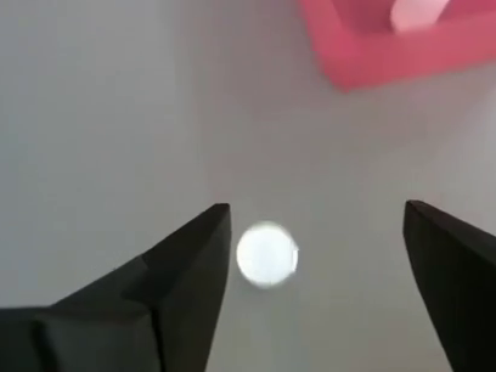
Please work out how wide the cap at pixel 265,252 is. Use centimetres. 2.7 cm.
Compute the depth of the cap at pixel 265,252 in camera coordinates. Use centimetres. 17.1 cm.
